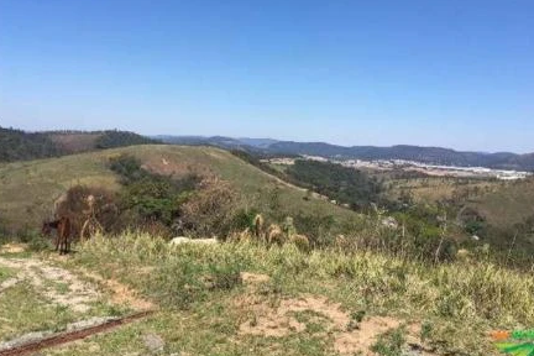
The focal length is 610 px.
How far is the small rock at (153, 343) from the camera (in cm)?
800.4
